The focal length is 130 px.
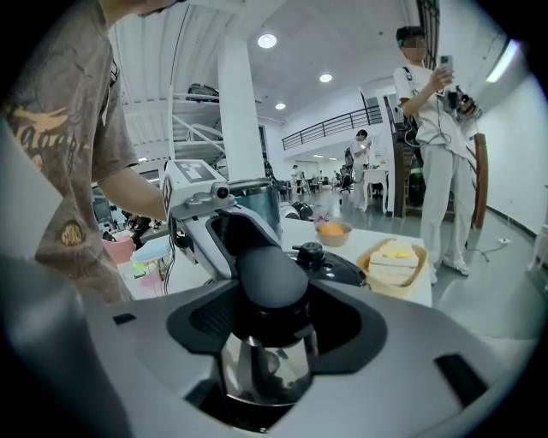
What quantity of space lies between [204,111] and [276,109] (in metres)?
6.495

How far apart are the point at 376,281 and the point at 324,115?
7407 millimetres

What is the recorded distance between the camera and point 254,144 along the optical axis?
99.0 centimetres

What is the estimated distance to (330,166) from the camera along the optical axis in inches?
240.34

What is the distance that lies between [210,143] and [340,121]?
6.475m

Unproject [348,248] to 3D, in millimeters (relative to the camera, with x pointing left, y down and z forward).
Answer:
(-218, 95, 341)

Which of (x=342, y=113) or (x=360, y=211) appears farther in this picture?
(x=342, y=113)

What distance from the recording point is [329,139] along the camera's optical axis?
5349 mm

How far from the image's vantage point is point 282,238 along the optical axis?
489 millimetres

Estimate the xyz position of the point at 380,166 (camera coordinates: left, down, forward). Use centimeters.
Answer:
(-192.1, -89.3, 183.9)

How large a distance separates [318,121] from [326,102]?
109.3 centimetres

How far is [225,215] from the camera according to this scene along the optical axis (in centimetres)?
17.6

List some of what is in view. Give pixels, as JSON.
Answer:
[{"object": "small valve knob", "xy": [310, 251]}]

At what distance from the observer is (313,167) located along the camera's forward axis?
637.0cm

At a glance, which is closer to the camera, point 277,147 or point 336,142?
point 336,142

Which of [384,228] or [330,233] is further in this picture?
[384,228]

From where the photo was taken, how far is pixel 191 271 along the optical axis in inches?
13.40

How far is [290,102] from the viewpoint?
519.9 centimetres
